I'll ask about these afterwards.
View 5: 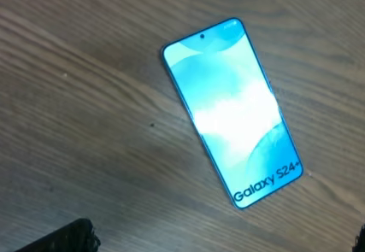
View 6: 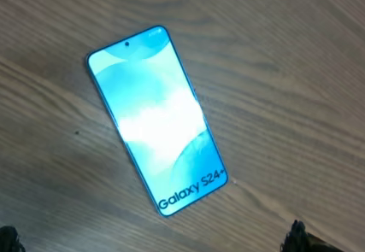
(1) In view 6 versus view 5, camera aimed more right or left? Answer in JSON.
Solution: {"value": "right"}
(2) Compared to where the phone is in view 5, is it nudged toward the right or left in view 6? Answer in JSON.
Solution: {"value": "left"}
